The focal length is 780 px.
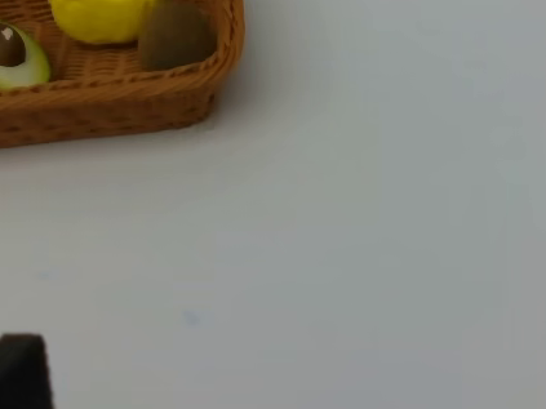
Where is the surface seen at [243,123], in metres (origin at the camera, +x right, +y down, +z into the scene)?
(-0.021, -0.057, 0.548)

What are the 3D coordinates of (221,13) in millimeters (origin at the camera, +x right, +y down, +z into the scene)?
(-36, -132, 539)

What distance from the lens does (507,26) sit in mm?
580

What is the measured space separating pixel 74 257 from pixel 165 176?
7.9 cm

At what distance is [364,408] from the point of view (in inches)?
16.11

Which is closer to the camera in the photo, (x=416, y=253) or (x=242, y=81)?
(x=416, y=253)

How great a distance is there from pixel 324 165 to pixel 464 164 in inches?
3.54

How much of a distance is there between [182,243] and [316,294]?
3.63 inches

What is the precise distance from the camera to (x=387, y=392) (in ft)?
1.353

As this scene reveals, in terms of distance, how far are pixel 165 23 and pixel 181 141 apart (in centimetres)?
8.0

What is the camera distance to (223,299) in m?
0.460

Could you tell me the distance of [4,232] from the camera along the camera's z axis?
0.511m

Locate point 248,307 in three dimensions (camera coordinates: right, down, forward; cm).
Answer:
(-1.4, 5.9, 45.4)

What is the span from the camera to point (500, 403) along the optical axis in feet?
1.317

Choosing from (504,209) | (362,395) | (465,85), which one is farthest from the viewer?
(465,85)

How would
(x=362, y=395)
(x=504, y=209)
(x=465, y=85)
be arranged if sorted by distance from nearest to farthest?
(x=362, y=395) < (x=504, y=209) < (x=465, y=85)

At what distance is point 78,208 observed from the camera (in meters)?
0.516

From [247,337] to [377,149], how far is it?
0.158 meters

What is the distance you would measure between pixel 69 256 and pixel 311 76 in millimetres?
212

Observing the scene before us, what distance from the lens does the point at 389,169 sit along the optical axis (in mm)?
506

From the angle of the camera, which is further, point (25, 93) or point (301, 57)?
point (301, 57)

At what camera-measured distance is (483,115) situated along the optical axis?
0.526m

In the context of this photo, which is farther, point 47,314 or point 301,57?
point 301,57
